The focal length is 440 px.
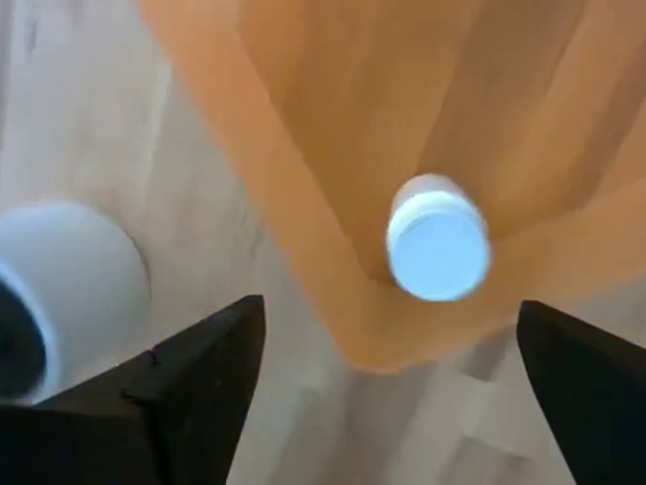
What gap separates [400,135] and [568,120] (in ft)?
0.269

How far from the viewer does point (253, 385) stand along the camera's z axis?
101 millimetres

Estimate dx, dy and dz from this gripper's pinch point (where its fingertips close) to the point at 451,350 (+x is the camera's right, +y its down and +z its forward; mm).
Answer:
(55, 42, 136)

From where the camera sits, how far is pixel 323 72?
21.9 centimetres

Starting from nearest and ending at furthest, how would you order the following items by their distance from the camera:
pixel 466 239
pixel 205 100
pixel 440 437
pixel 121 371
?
1. pixel 121 371
2. pixel 466 239
3. pixel 205 100
4. pixel 440 437

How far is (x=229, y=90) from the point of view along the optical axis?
0.231m

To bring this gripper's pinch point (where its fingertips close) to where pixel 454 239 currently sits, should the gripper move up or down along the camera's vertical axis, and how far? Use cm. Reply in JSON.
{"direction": "up", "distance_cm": 2.1}

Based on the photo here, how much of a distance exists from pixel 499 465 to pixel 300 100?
24.5 centimetres

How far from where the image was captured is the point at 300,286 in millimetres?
251

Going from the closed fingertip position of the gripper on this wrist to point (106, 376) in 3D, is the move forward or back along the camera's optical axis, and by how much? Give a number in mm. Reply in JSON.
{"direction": "back", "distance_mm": 40}

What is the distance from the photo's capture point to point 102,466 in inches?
2.05

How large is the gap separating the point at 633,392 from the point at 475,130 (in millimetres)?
171

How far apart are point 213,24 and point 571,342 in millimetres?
219

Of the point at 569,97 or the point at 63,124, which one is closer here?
the point at 569,97

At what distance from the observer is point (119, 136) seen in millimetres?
250

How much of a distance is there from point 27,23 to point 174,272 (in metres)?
0.152

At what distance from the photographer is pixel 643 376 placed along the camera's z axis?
0.205 feet

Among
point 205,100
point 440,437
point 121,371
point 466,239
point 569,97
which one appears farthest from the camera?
point 440,437

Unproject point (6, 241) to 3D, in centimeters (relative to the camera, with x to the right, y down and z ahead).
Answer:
(-14.2, 0.0, 20.7)

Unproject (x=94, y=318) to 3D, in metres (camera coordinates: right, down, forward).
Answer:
(-0.113, 0.038, 0.225)

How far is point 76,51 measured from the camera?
24.2 centimetres

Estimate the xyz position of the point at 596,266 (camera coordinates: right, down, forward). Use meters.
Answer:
(0.144, 0.012, 0.217)

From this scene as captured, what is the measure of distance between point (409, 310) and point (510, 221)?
7.2 cm

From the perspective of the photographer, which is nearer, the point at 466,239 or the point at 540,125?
the point at 466,239

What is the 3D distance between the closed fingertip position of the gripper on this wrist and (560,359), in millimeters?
38

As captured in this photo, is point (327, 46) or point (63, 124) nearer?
point (327, 46)

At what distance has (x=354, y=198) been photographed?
9.16 inches
